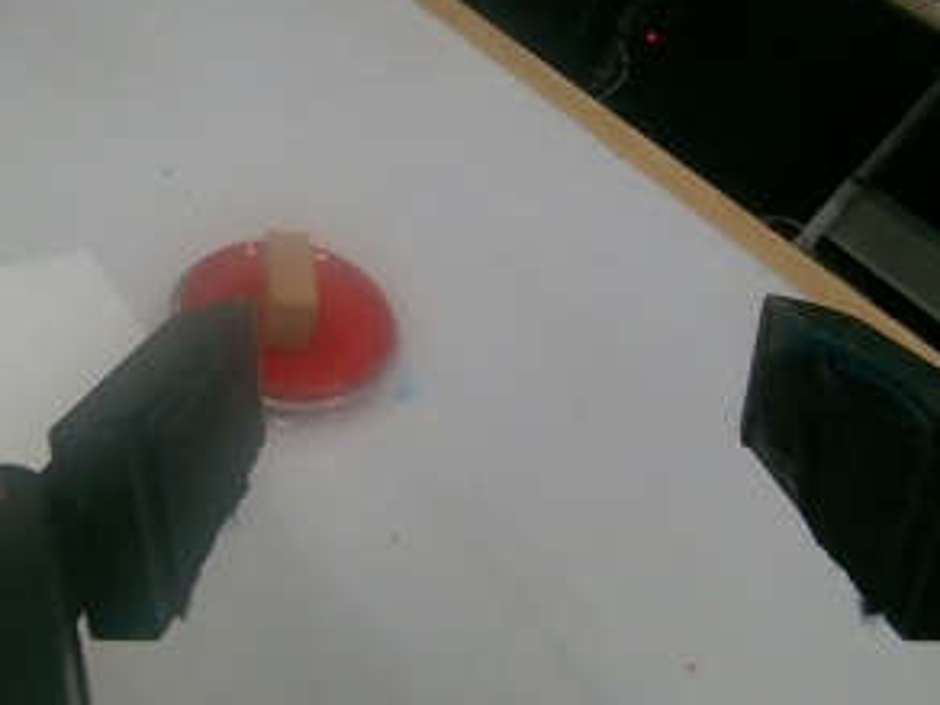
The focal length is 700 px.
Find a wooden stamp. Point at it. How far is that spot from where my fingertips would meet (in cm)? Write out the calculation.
Where the fingertips would meet: pixel (504, 359), depth: about 11.2 cm
Wooden stamp: pixel (291, 284), depth: about 22.4 cm
Ahead = object depth - fingertip depth = 22.4 - 11.2 = 11.2 cm
Right of the fingertips: about -5.9 cm
Down from the fingertips: about -1.7 cm
Straight-line distance = sqrt(ahead^2 + right^2 + down^2) = sqrt(11.2^2 + (-5.9)^2 + (-1.7)^2) = 12.8 cm
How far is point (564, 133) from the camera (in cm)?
46.6
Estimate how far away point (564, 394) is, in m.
0.289
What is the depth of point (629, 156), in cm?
52.1
